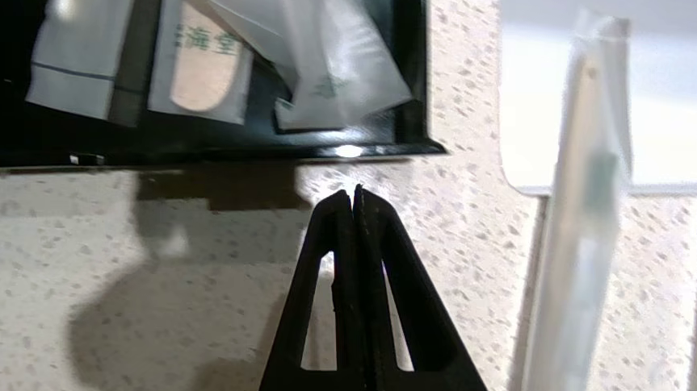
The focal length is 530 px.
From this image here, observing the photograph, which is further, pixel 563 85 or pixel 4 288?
pixel 563 85

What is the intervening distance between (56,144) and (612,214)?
0.24m

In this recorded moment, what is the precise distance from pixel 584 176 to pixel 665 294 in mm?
70

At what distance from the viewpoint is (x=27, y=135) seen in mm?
212

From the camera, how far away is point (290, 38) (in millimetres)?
197

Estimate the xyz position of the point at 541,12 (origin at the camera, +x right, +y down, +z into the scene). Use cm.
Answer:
(8.5, -8.1, 24.8)

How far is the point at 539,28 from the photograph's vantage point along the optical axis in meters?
0.25

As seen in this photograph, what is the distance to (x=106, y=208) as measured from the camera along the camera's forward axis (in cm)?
22.1

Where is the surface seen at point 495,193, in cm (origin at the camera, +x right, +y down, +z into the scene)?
(6.5, 0.0, 24.1)

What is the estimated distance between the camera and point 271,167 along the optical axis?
0.753ft

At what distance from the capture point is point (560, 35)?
24.7 centimetres

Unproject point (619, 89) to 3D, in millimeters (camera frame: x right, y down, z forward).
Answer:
(119, -46, 244)

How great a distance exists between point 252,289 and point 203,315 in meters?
0.02

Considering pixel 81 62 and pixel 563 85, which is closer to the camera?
pixel 81 62

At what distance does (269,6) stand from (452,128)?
9.5 centimetres

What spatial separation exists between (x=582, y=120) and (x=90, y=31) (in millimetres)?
207

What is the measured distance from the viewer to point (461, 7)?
24.4cm

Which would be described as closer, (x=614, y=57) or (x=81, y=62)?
(x=81, y=62)

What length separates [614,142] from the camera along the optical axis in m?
0.24

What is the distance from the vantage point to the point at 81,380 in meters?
0.22

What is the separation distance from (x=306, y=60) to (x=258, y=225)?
0.242ft
